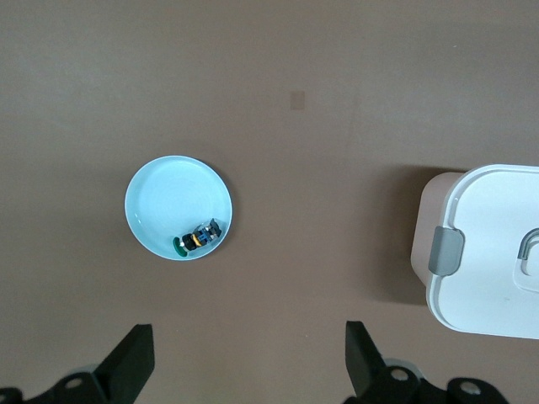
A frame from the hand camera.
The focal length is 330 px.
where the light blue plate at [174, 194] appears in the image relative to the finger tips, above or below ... above
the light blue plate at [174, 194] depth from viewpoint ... 57.0 centimeters
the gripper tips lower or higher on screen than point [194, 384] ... higher
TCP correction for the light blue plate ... 16.0 centimeters to the left, then 4.7 centimeters up
